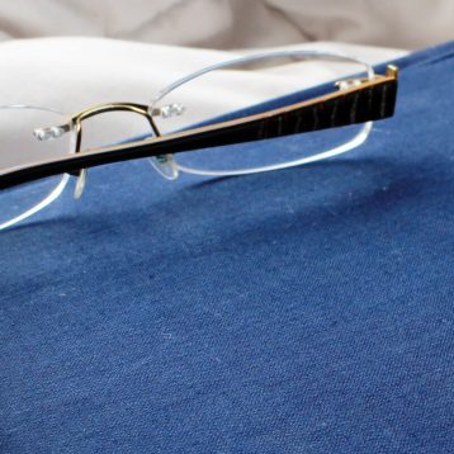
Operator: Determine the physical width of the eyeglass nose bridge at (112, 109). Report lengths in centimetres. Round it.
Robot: ~2cm
